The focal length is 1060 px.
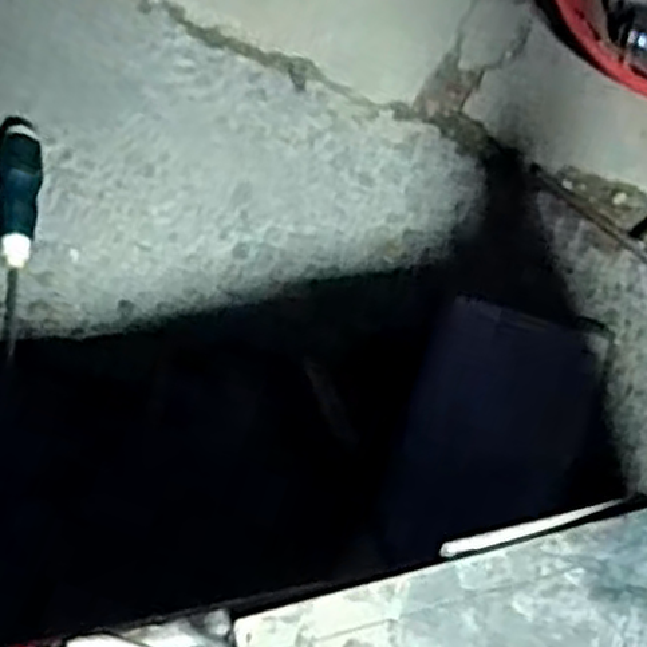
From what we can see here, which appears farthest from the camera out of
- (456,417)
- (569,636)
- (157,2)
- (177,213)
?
(157,2)

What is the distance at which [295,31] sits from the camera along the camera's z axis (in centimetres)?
84.4

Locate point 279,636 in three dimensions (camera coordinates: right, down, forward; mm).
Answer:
(-15, 104, 346)

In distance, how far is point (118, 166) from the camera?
79.0 centimetres

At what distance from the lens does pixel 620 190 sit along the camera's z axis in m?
0.764

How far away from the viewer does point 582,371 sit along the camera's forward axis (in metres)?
0.700

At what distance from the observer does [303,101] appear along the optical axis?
2.658 ft

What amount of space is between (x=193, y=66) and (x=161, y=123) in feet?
0.184

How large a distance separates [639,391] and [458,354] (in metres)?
0.123

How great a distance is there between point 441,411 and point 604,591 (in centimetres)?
35.7

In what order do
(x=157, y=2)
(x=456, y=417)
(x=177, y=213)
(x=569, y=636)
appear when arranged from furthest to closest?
1. (x=157, y=2)
2. (x=177, y=213)
3. (x=456, y=417)
4. (x=569, y=636)

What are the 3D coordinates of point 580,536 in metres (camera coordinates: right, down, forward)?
(0.090, 0.075, 0.361)

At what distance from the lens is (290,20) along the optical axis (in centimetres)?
84.7

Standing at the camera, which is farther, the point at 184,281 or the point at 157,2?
the point at 157,2

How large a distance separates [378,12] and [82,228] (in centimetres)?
28.7

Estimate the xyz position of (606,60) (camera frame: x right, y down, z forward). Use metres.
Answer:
(0.202, -0.186, 0.759)

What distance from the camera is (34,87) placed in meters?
0.819

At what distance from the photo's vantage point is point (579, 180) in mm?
769

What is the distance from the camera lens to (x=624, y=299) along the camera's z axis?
0.725 meters

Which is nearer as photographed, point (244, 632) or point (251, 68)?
point (244, 632)

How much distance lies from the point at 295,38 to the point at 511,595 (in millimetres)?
588

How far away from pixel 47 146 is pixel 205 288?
0.166 metres

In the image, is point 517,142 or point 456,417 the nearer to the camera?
point 456,417
